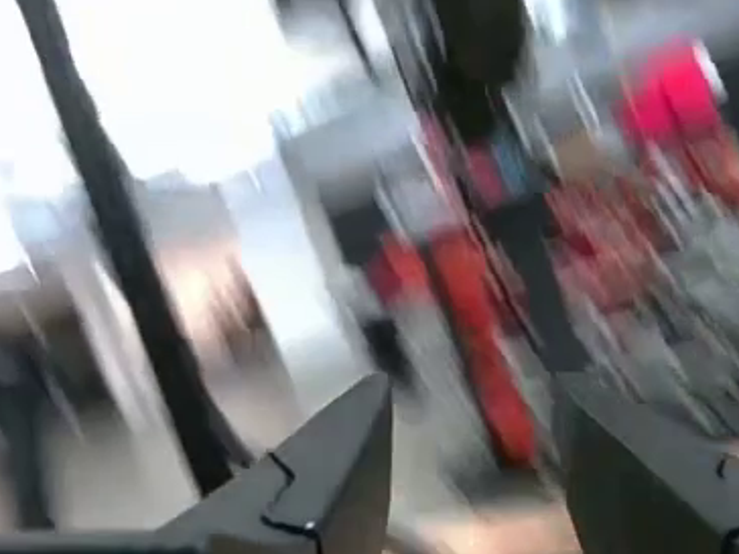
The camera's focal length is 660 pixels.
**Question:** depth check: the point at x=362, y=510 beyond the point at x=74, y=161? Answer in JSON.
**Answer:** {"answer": false}

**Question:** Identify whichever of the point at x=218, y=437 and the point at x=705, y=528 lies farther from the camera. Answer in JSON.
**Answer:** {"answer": "point at x=218, y=437"}

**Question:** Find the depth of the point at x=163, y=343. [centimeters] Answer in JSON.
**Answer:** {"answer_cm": 63.9}

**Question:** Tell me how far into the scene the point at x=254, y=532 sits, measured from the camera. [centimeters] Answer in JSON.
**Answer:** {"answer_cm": 5.8}

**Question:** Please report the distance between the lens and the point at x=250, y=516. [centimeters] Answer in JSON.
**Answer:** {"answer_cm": 6.1}

